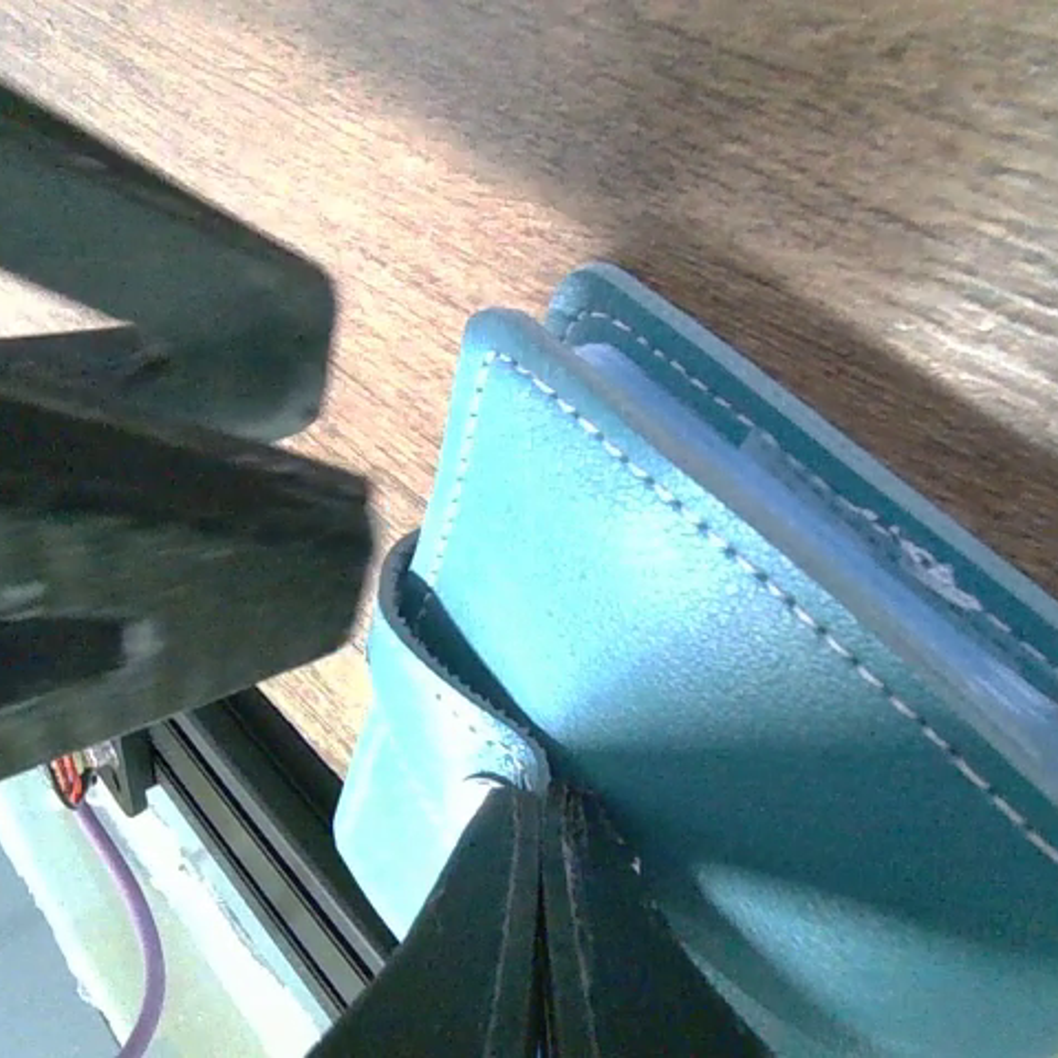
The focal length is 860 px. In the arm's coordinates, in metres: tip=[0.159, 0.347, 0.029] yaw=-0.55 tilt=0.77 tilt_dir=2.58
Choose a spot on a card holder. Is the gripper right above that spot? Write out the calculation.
Card holder: pixel (924, 821)
Spot straight below the gripper: (649, 757)
Error right in the picture ≈ 0.037 m
Error up in the picture ≈ 0.025 m (measured parallel to the ground, though from here the point appears below the landing spot)
Picture right, in the arm's axes = (cos(yaw), sin(yaw)) = (cos(-0.55), sin(-0.55)) = (0.853, -0.523)
Picture up, in the arm's axes = (-sin(yaw), cos(yaw)) = (0.523, 0.853)
Move = error right × picture right + error up × picture up = 0.037 × (0.853, -0.523) + 0.025 × (0.523, 0.853) = (0.045, 0.002) m
Goal = tip + move = (0.159, 0.347) + (0.045, 0.002) = (0.204, 0.349) m
Length of the move = √(0.045² + 0.002²) = 0.045 m
Lined up (within 0.02 m)? 0.045 ≥ 0.02, so no
